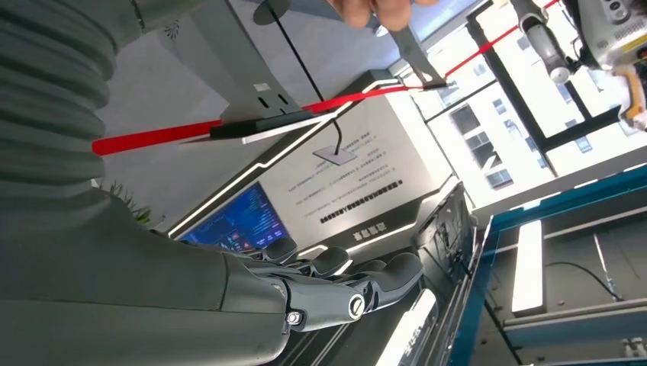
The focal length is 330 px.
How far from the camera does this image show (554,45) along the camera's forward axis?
1.49m
